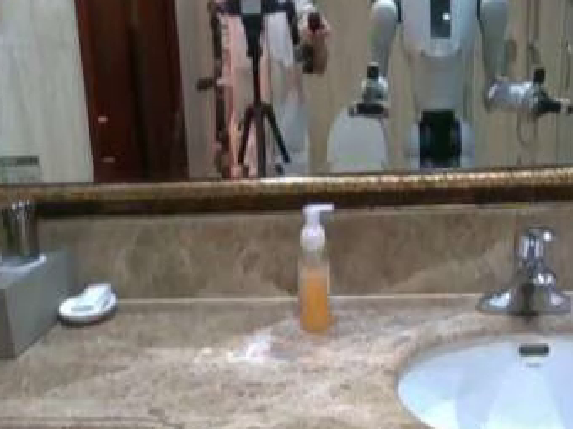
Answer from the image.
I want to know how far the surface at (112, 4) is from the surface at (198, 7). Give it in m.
Around 0.35 meters

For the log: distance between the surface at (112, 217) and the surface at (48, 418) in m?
Around 0.38 meters

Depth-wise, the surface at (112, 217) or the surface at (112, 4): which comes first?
The surface at (112, 217)

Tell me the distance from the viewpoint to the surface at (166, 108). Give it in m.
Around 2.39 meters

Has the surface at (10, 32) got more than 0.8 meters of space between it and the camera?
Yes

